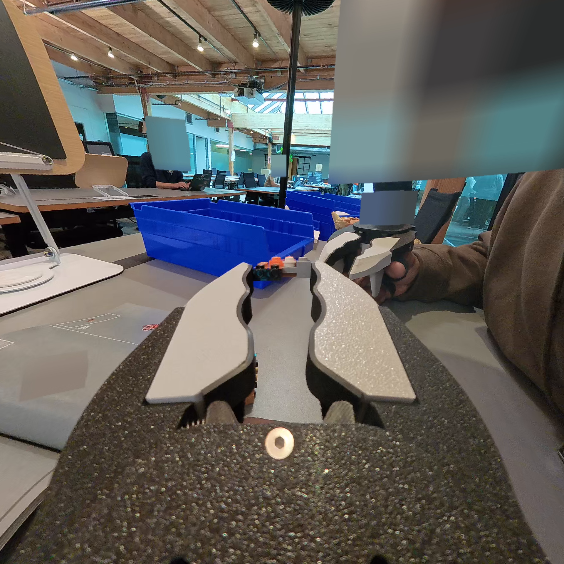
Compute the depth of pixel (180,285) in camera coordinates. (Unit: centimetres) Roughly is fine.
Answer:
37cm
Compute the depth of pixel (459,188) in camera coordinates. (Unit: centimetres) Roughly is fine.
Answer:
146cm
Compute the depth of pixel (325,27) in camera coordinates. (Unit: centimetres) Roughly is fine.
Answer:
413cm
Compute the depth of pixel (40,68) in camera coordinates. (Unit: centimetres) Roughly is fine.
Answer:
37cm
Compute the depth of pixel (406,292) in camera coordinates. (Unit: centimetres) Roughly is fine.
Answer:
37cm
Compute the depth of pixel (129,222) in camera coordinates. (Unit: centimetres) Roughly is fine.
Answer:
422cm
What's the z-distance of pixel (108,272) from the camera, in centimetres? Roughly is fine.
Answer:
39cm
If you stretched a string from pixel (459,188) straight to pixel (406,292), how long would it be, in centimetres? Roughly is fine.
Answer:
153cm
